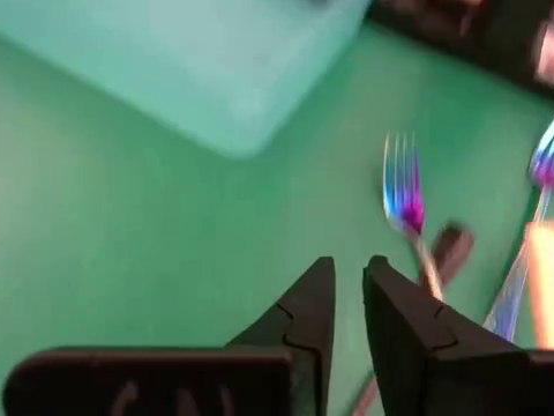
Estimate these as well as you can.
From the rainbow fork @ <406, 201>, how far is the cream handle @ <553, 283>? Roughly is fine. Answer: A string stretched from the rainbow fork @ <406, 201> to the cream handle @ <553, 283> would measure 87 millimetres.
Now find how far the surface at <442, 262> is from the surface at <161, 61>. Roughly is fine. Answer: From the surface at <161, 61> to the surface at <442, 262> it is 183 millimetres.
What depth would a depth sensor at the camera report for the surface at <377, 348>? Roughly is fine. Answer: In camera coordinates, the surface at <377, 348> has a depth of 86 millimetres.
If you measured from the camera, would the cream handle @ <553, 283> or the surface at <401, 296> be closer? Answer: Of the cream handle @ <553, 283> and the surface at <401, 296>, the lower depth value goes to the surface at <401, 296>.
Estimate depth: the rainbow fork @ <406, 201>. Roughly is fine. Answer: The depth of the rainbow fork @ <406, 201> is 214 millimetres.
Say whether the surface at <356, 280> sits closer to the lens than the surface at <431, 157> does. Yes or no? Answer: yes
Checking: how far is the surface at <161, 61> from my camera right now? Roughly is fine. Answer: The depth at the surface at <161, 61> is 199 millimetres.
